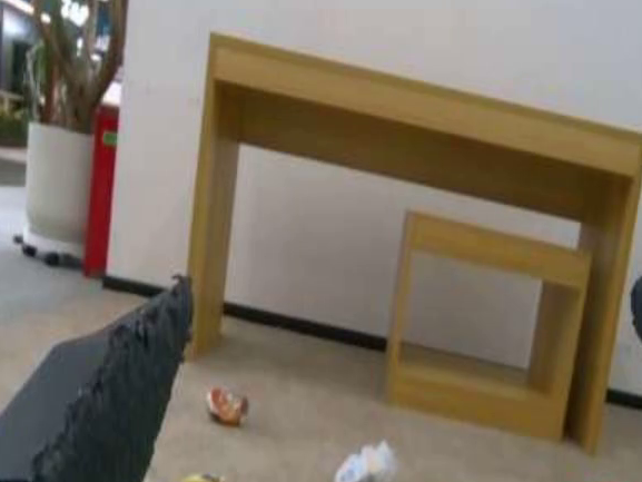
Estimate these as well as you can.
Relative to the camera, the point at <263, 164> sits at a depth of 226.5 centimeters.
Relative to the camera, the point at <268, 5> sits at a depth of 222.8 centimeters.
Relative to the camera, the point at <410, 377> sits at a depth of 162.9 centimeters.
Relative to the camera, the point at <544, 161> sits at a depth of 168.0 centimeters.
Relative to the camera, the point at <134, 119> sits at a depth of 229.1 centimeters.
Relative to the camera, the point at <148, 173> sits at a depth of 228.9 centimeters.
